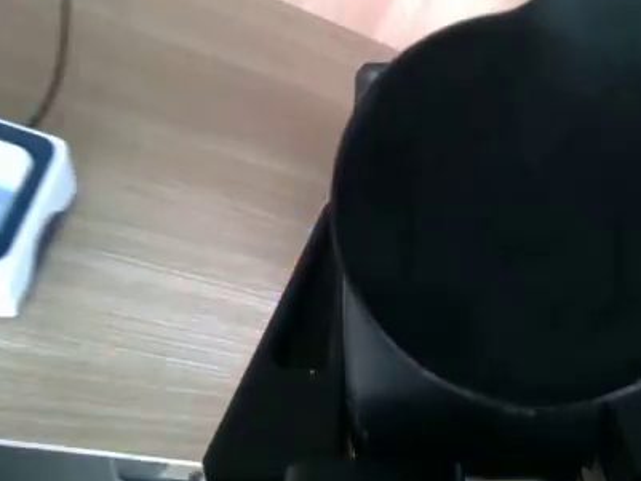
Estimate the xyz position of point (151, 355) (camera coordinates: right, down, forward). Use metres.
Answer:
(-0.124, 0.086, 0.414)

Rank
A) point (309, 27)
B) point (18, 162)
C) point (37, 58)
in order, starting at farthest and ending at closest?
point (309, 27) > point (37, 58) > point (18, 162)

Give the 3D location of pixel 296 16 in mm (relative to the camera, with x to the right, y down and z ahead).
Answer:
(-25, -256, 601)

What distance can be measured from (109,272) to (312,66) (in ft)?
1.023

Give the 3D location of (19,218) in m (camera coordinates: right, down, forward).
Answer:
(-0.187, -0.014, 0.359)

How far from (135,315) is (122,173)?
0.124 metres

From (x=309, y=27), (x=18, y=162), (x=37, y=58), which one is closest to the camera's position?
(x=18, y=162)

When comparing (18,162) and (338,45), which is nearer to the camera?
(18,162)

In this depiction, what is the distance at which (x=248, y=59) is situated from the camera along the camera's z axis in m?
0.558

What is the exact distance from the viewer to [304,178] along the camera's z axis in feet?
1.727

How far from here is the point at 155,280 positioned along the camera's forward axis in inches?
17.22

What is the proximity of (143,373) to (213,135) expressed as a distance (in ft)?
0.735

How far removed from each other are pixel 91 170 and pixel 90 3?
0.587 feet

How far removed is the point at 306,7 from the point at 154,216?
0.300 metres

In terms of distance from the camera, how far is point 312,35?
0.605 m

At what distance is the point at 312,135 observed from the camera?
55.0 cm

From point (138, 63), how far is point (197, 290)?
227mm

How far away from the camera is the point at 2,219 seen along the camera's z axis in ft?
1.165

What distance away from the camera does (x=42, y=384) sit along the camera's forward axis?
1.260 ft

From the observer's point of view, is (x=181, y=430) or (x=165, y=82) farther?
(x=165, y=82)

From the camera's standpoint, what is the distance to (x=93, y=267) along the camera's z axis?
16.75 inches

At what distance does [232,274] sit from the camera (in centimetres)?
46.2

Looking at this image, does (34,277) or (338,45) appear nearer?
(34,277)
